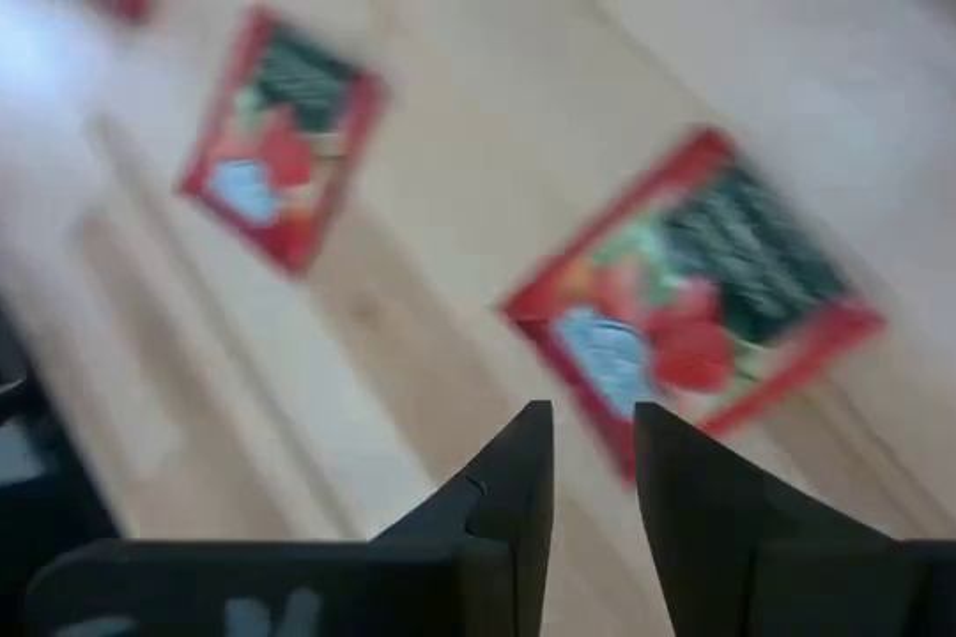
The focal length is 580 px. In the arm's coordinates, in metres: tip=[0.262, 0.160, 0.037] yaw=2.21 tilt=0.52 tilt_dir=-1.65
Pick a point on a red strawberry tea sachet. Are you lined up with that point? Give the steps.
Red strawberry tea sachet: at (691, 308)
Going straight down, the gripper lands at: (653, 387)
Gap right in the picture ~ 0.010 m
Gap up in the picture ~ 0.021 m
Picture right, in the arm's axes = (cos(yaw), sin(yaw)) = (cos(2.21), sin(2.21)) = (-0.597, 0.803)
Picture up, in the arm's axes = (-sin(yaw), cos(yaw)) = (-0.803, -0.597)
Move = gap right * picture right + gap up * picture up = 0.010 * (-0.597, 0.803) + 0.021 * (-0.803, -0.597) = (-0.023, -0.005) m
Target = tip + move = (0.262, 0.160) + (-0.023, -0.005) = (0.239, 0.155) m
Distance to move = sqrt((-0.023)**2 + (-0.005)**2) = 0.024 m
Lined up (within 0.02 m)? 0.024 >= 0.02, so no
